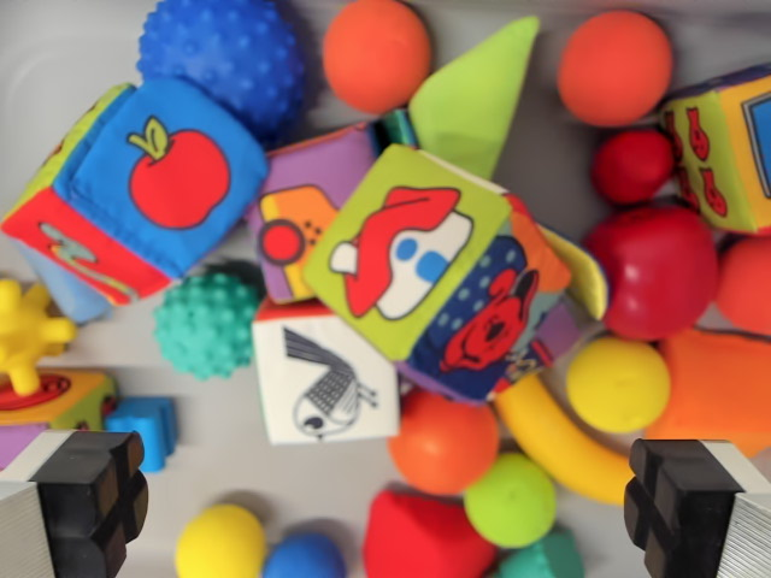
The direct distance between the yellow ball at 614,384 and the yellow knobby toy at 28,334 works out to 364 millimeters.
